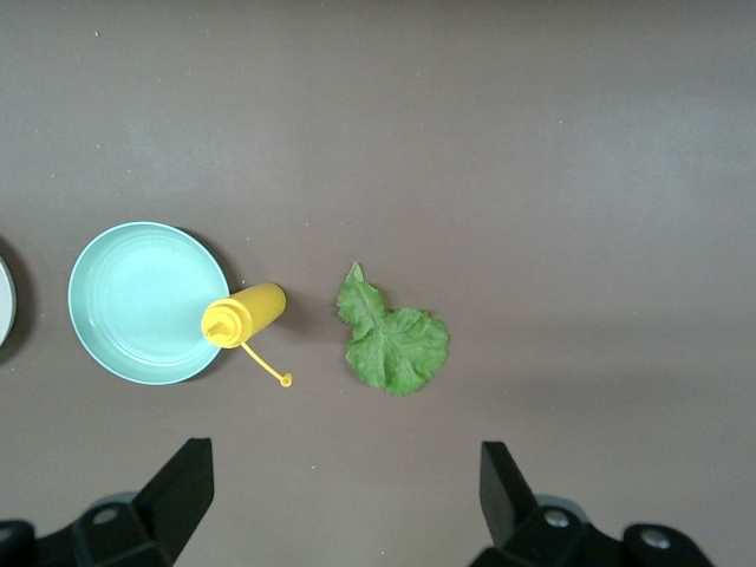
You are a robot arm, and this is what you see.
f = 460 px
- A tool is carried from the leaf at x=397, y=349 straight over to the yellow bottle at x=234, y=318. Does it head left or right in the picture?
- left
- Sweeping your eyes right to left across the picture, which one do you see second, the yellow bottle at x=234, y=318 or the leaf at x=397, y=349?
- the yellow bottle
